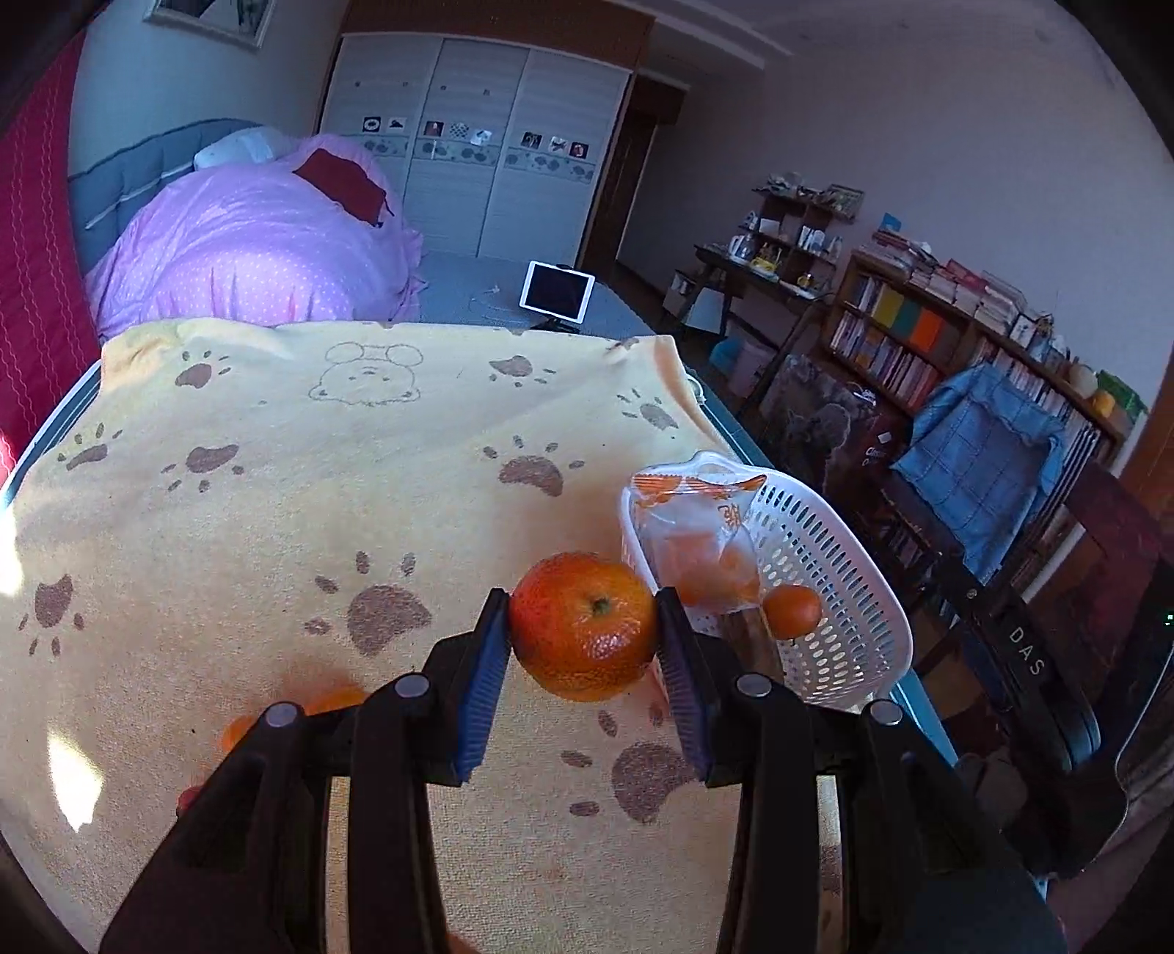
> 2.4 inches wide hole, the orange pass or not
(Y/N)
Y
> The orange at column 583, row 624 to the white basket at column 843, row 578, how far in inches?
Approximately 9.2 inches.
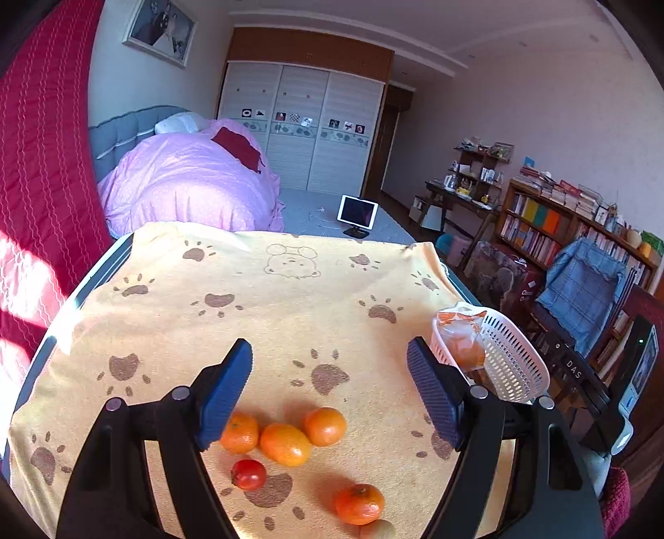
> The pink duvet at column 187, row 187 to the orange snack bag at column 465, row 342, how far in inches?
Approximately 40.9 inches.
